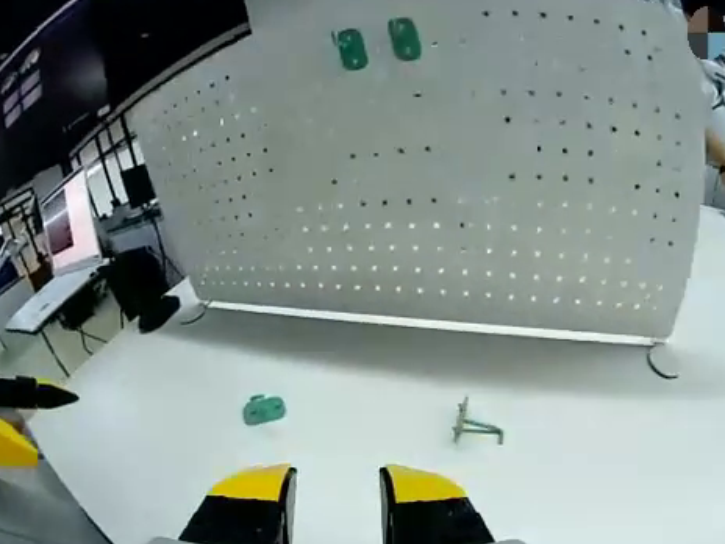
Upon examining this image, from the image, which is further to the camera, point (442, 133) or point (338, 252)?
point (338, 252)

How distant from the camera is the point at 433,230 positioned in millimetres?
330

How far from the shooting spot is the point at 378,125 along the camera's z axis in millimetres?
297

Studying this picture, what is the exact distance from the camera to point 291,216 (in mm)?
384

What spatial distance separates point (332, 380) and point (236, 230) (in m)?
0.241

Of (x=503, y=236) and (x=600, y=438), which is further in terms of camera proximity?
(x=503, y=236)

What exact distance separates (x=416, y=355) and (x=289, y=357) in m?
0.149

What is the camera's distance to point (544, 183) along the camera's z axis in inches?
10.44

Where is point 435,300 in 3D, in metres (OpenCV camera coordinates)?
(0.083, 0.032, 0.369)

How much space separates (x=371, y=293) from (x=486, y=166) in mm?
200

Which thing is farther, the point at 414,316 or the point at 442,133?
the point at 414,316

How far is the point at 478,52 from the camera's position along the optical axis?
0.230 metres

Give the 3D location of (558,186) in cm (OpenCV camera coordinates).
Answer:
(18.1, -8.3, 26.1)

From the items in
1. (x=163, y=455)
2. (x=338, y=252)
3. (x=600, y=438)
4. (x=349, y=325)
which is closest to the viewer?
(x=600, y=438)

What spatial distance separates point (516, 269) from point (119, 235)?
3028 mm

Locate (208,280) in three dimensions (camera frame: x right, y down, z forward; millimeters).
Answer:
(-251, 10, 503)

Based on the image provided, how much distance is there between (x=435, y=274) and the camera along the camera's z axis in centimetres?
35.4

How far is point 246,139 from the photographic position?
353 millimetres

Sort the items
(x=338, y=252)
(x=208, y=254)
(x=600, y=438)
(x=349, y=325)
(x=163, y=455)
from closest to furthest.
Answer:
(x=600, y=438) → (x=163, y=455) → (x=338, y=252) → (x=349, y=325) → (x=208, y=254)

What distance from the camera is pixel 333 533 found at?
7.10 inches

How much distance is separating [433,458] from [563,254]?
0.227 meters

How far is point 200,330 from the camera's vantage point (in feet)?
1.544

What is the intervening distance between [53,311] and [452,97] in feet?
2.457
